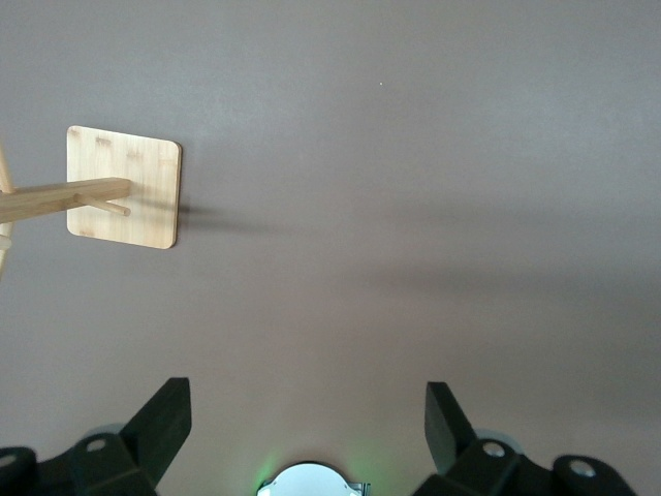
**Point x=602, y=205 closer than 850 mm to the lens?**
Yep.

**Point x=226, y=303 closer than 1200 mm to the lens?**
Yep.

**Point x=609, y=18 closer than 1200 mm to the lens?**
Yep.

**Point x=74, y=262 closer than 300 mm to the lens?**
Nope.

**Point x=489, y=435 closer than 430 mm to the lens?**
Nope.

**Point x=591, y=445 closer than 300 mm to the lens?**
Nope.

